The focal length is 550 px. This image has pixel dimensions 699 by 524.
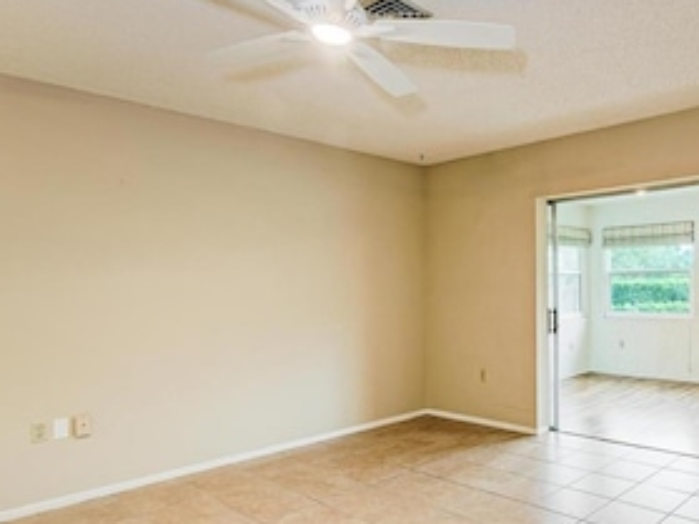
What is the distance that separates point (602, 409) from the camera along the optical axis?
16.4 ft

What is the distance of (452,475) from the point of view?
3.67 m

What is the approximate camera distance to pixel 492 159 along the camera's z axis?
16.0ft

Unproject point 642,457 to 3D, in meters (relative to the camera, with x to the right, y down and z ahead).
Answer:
(2.13, 1.44, 3.55)

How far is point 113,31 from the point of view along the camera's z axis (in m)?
3.16

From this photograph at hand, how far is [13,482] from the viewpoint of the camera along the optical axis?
12.7 ft

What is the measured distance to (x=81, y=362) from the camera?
4069 millimetres

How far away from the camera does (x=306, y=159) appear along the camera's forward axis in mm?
4879

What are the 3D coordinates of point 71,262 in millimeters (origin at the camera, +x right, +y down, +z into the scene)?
(-1542, 16, 4073)

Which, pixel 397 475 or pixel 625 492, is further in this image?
pixel 397 475

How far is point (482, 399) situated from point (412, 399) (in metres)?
0.77

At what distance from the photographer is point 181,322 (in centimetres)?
436

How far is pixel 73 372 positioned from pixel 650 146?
13.3 ft

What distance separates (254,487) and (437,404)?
2.08 meters

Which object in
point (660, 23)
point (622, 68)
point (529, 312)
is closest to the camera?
point (660, 23)

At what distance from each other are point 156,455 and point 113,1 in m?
2.80

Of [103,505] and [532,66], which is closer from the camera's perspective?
[532,66]

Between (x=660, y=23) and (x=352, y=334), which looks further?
(x=352, y=334)

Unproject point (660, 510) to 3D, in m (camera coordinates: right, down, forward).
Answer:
(1.74, 1.41, 2.69)

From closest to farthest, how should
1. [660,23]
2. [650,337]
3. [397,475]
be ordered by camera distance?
[660,23], [397,475], [650,337]

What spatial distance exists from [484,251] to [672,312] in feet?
10.1

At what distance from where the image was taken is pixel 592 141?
401 centimetres

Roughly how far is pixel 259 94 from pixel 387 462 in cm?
265
